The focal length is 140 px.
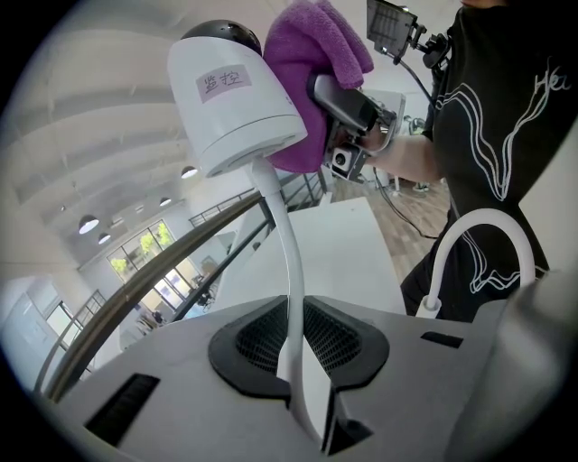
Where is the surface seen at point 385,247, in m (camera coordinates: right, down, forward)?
(0.323, 0.063, 0.432)

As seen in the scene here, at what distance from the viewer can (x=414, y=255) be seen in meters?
1.201

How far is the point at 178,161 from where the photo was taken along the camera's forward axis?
436.0 cm

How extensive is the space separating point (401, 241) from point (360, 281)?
157.0 centimetres

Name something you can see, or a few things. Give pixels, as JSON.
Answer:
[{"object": "thin white stem", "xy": [293, 272]}]

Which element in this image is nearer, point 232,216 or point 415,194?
point 232,216

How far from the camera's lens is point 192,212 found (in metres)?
6.882

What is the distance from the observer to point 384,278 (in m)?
0.339

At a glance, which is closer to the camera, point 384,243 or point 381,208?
point 384,243

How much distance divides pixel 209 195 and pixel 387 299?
725.8cm

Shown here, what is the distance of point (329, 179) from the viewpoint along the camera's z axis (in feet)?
18.261

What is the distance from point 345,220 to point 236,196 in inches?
219.28

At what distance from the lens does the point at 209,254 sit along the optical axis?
25.422 feet

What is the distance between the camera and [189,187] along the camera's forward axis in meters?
5.891

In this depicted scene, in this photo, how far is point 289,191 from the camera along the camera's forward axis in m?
4.889

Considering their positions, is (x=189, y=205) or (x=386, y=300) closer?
(x=386, y=300)

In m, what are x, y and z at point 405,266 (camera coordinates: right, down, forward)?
(1.147, 0.378, 1.149)

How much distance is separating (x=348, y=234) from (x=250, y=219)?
2.925 metres
